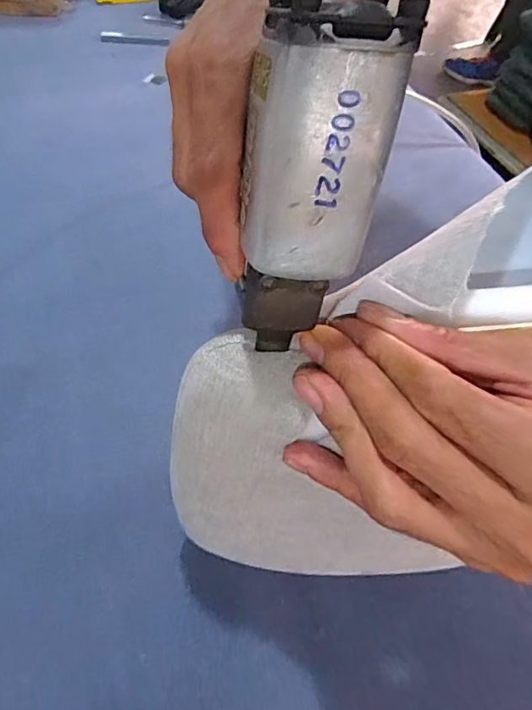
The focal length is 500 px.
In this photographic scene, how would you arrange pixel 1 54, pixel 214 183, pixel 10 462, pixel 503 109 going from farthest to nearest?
pixel 503 109
pixel 1 54
pixel 10 462
pixel 214 183

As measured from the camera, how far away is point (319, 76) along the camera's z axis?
0.442 ft

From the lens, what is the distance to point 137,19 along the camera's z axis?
0.66 m

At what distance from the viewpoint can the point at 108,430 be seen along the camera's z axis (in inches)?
15.16

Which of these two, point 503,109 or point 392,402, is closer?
point 392,402

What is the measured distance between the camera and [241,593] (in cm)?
36.5

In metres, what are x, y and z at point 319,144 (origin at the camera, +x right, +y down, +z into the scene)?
(0.016, -0.065, 0.147)

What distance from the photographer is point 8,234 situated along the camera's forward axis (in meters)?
0.44

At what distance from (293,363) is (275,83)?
0.385ft

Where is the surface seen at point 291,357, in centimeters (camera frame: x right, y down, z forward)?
(0.8, -0.2, 22.3)

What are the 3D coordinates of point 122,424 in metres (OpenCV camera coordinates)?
(-0.113, 0.049, 0.389)

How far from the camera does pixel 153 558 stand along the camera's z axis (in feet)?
1.18

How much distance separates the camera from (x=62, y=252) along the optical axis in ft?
1.46

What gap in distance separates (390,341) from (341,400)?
0.03 m

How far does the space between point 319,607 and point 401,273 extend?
0.23m

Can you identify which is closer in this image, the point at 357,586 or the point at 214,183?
the point at 214,183

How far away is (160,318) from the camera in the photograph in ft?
1.41

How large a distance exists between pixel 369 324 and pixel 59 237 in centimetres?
35.6

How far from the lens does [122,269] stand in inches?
17.55

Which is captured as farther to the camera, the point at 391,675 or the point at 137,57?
the point at 137,57

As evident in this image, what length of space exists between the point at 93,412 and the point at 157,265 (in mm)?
147

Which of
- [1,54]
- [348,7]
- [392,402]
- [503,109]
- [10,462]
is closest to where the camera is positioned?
[348,7]

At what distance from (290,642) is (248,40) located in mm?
342
